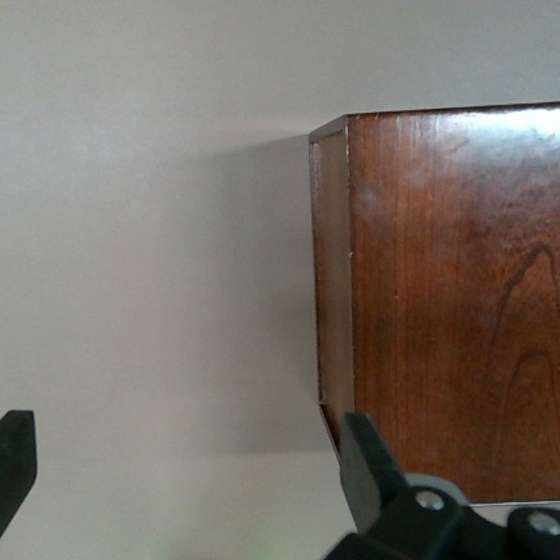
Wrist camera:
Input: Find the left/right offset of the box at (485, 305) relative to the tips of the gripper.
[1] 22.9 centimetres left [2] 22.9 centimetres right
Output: 2
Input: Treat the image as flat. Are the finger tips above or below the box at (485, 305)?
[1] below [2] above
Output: 1
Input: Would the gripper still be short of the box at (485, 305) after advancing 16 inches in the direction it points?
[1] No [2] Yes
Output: 1
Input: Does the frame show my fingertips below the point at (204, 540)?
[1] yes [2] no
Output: 2
